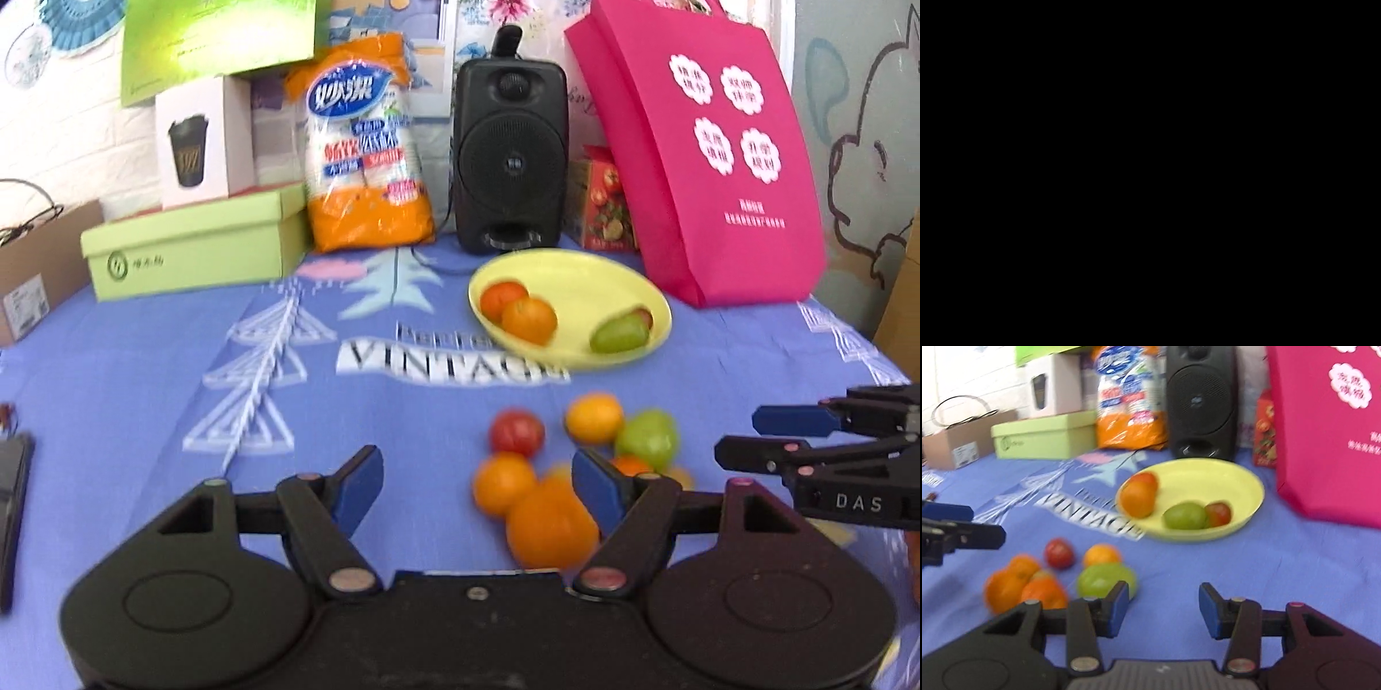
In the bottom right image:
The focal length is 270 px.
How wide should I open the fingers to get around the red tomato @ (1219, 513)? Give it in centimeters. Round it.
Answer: 3cm
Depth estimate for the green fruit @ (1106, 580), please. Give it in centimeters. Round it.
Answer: 21cm
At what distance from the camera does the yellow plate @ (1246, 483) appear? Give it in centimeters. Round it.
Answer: 38cm
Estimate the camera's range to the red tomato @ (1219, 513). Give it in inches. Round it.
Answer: 12in
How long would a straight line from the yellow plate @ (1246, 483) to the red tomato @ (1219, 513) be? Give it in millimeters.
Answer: 115mm
